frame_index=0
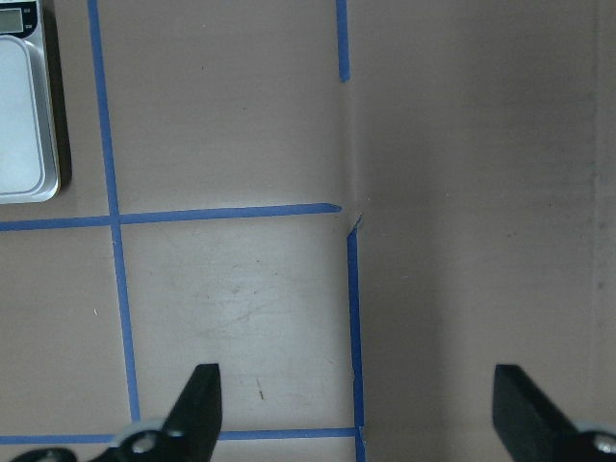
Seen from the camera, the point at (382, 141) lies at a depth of 0.433m.
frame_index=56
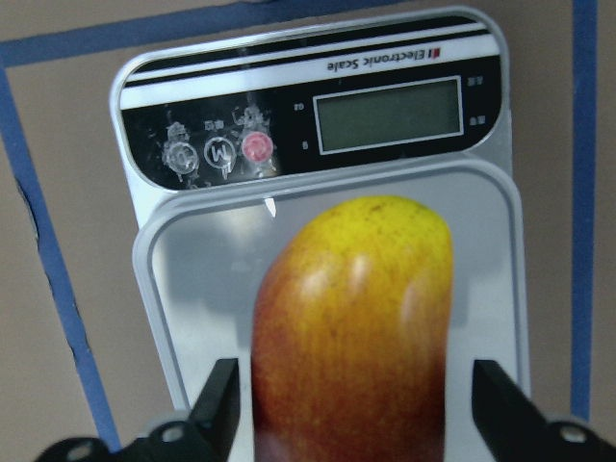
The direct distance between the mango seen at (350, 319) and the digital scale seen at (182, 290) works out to 0.099m.
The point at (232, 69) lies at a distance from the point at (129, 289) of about 0.113m.
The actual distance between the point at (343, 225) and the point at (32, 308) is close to 0.170m.
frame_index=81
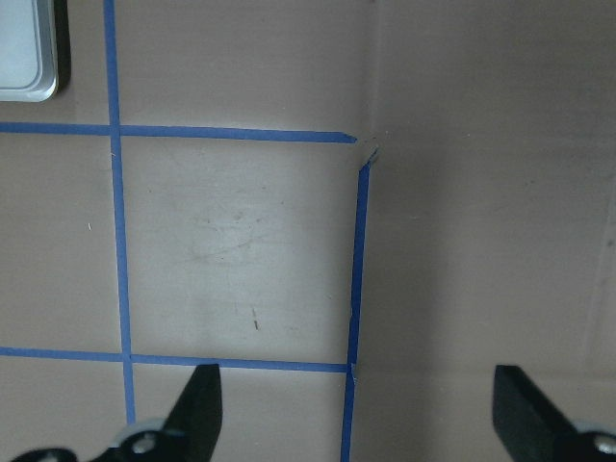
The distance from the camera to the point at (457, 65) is 0.404m.
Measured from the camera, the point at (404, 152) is 0.422m away.
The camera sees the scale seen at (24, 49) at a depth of 0.383m.
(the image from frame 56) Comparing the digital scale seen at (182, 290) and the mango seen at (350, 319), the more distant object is the digital scale.
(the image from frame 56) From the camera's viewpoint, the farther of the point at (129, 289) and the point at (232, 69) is the point at (129, 289).
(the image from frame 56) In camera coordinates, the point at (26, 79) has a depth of 0.183m.
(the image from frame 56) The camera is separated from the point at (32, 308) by 0.213m.
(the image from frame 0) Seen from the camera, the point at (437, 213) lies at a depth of 0.442m.
